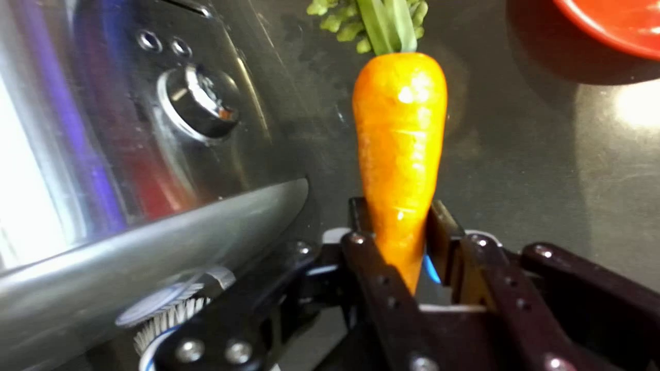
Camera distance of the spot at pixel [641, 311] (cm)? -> 9 centimetres.
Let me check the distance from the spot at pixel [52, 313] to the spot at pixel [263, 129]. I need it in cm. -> 13 centimetres.
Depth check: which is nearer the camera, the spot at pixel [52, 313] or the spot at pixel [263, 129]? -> The spot at pixel [52, 313].
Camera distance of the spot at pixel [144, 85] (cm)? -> 16 centimetres.
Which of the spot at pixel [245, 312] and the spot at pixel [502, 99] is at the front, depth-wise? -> The spot at pixel [245, 312].
